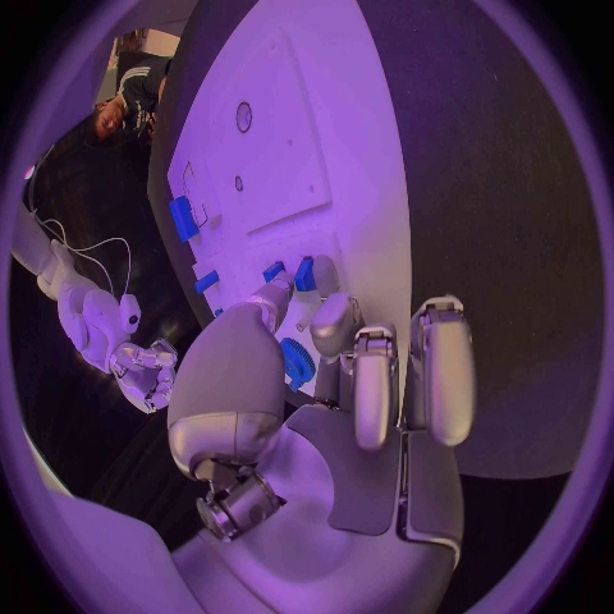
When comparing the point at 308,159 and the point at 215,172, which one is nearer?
the point at 308,159

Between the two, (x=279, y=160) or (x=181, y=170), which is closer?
(x=279, y=160)

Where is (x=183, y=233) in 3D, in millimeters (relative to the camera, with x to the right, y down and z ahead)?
(-210, -101, 236)

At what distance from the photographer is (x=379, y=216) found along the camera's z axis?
0.103m

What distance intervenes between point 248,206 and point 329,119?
3.95 inches

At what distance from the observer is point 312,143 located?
97mm

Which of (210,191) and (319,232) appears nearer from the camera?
(319,232)

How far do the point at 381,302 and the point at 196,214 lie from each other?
248mm

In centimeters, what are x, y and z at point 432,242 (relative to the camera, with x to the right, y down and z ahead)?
(7.8, -3.4, 9.2)

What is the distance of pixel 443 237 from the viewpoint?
8.6cm

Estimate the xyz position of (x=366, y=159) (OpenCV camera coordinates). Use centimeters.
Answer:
(3.5, -7.3, 8.9)

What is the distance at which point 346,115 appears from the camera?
0.081 metres

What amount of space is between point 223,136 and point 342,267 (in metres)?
0.161

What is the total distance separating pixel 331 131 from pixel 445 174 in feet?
0.238

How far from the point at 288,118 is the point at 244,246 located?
0.423ft

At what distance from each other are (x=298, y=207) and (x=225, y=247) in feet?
0.487

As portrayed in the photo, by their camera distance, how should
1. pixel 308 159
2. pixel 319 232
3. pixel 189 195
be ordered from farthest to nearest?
pixel 189 195 > pixel 319 232 > pixel 308 159

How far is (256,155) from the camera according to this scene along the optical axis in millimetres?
123

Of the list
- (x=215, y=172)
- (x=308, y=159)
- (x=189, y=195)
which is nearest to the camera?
(x=308, y=159)

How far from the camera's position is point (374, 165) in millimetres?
89

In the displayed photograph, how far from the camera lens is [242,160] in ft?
0.436

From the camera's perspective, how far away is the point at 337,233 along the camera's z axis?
0.126m

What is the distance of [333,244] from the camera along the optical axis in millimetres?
127
